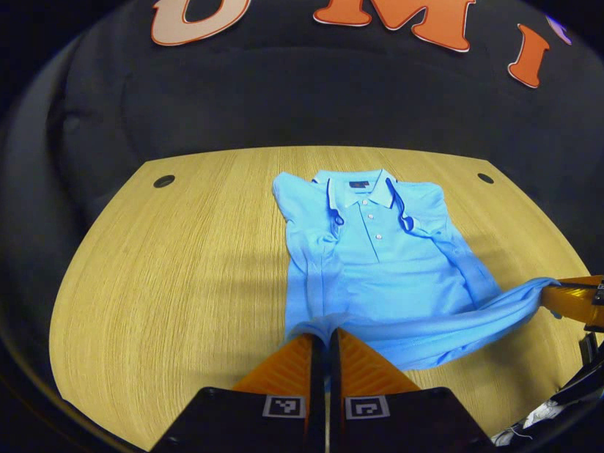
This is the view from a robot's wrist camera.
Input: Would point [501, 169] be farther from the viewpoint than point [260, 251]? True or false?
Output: true
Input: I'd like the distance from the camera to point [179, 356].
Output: Along the camera's viewing axis, point [179, 356] is 21.1 cm out.
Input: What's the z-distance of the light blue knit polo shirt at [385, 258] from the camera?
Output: In this image, the depth of the light blue knit polo shirt at [385, 258] is roughly 31.3 cm.
